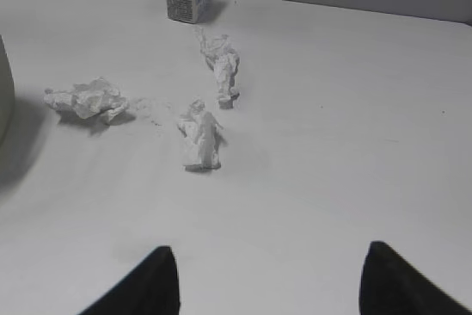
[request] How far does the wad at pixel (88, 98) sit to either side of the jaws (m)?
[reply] For the wad at pixel (88, 98): 0.18 m to the left.
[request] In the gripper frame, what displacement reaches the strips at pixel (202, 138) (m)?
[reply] In the tool frame, the offset from the fingertips to the strips at pixel (202, 138) is 0.06 m to the left, 0.05 m down and 0.29 m forward.
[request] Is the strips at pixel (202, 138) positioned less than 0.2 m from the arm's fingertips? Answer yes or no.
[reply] no
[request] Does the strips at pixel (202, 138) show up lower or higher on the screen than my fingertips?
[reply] In the image, the strips at pixel (202, 138) appears higher than the fingertips.
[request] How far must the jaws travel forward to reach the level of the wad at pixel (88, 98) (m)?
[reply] Estimated 0.33 m.
